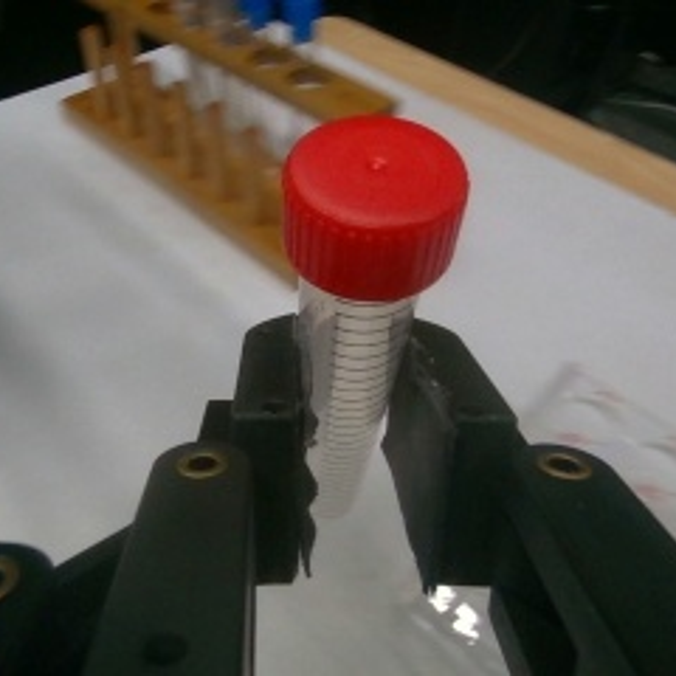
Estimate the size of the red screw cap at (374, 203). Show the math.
Real span ≈ 1.8 cm
Endpoints: (374, 116), (374, 299)
Span in the image = 299 − 116 = 183 px
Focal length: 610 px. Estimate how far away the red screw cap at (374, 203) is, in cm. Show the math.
Distance = focal length × real span ÷ span in the image = 610 × 1.8 ÷ 183 = 6.0 cm
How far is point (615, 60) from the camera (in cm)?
144.5
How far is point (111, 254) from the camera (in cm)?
34.4
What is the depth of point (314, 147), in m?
0.058
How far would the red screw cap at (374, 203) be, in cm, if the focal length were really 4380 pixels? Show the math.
Distance = focal length × real span ÷ span in the image = 4380 × 1.8 ÷ 183 = 43.1 cm
